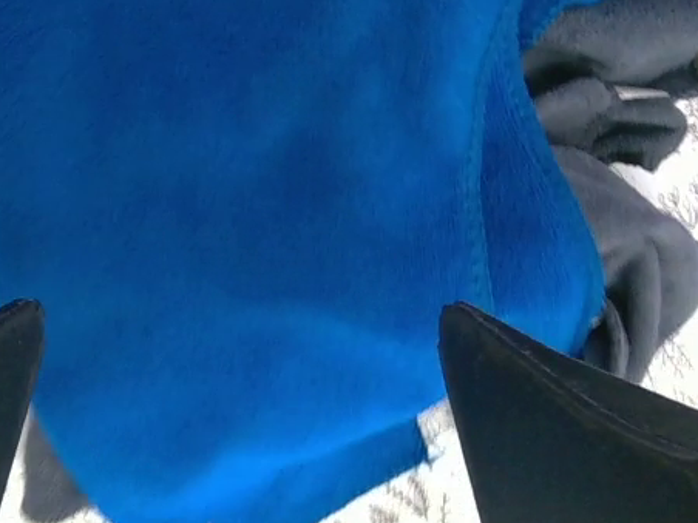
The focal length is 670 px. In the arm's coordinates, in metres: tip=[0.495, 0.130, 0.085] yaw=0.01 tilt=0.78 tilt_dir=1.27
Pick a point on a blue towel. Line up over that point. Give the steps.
Blue towel: pixel (264, 172)
Spot straight below the gripper: (206, 283)
Gap right in the image ~ 0.013 m
Gap up in the image ~ 0.031 m
Image right, in the arm's axes = (cos(yaw), sin(yaw)) = (cos(0.01), sin(0.01)) = (1.000, 0.010)
Image up, in the arm's axes = (-sin(yaw), cos(yaw)) = (-0.010, 1.000)
Move = gap right * image right + gap up * image up = 0.013 * (1.000, 0.010) + 0.031 * (-0.010, 1.000) = (0.013, 0.031) m
Target = tip + move = (0.495, 0.130) + (0.013, 0.031) = (0.508, 0.161) m
Length of the move = sqrt(0.013**2 + 0.031**2) = 0.034 m
Lined up before moving (within 0.02 m)? 0.034 >= 0.02, so no
